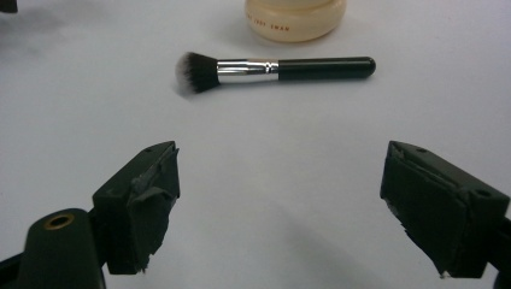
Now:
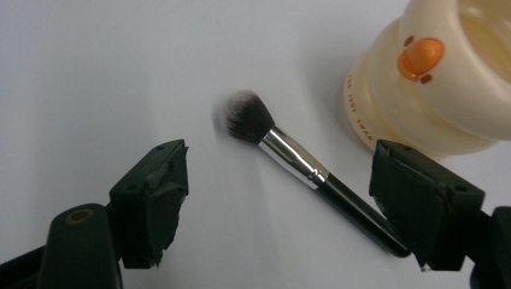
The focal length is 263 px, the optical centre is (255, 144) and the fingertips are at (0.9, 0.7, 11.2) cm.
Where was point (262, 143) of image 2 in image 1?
[219, 78]
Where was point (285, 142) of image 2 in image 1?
[232, 62]
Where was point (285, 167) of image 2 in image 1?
[247, 81]
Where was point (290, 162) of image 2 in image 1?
[246, 72]
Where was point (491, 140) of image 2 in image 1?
out of view
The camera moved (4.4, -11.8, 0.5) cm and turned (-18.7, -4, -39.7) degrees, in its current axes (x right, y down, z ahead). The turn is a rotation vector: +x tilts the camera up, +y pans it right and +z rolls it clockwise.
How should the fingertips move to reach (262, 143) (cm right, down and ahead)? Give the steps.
Same point in image 1: (219, 78)
Lens distortion: small
With the camera's turn undone = (219, 78) rotated by (18.7, 4, 39.7) degrees = (322, -21)
Disparity in y = -21 - 143 = -164 px
Pixels from centre = -21 - 144 = -165 px
Depth = (focal length * move down - pixels from centre * move ahead) / disparity = (263 * (-11.8) - (-165) * 0.5) / (-164) = (-3103.4 - (-82.5)) / (-164) = -3020.9 / (-164) = 18.4 cm
Right of the camera = (x - centre x) * depth / focal length = (262 - 255) * 18.4 / 263 = 0.5 cm
Down from the camera = (y - centre y) * depth / focal length = (143 - 144) * 18.4 / 263 = -0.1 cm
Offset = (right, down, depth) - fingertips = (0.5, -0.1, 18.4) - (0.9, 0.7, 11.2) = (-0.4, -0.8, 7.2) cm
Between the fingers? no
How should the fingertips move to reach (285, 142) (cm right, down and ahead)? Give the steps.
Same point in image 1: (232, 62)
Lens distortion: small
With the camera's turn undone = (232, 62) rotated by (18.7, 4, 39.7) degrees = (347, -28)
Disparity in y = -28 - 142 = -170 px
Pixels from centre = -28 - 144 = -172 px
Depth = (focal length * move down - pixels from centre * move ahead) / disparity = (263 * (-11.8) - (-172) * 0.5) / (-170) = (-3103.4 - (-86)) / (-170) = -3017.4 / (-170) = 17.7 cm
Right of the camera = (x - centre x) * depth / focal length = (285 - 255) * 17.7 / 263 = 2.0 cm
Down from the camera = (y - centre y) * depth / focal length = (142 - 144) * 17.7 / 263 = -0.1 cm
Offset = (right, down, depth) - fingertips = (2.0, -0.1, 17.7) - (0.9, 0.7, 11.2) = (1.1, -0.8, 6.5) cm
Between the fingers? no
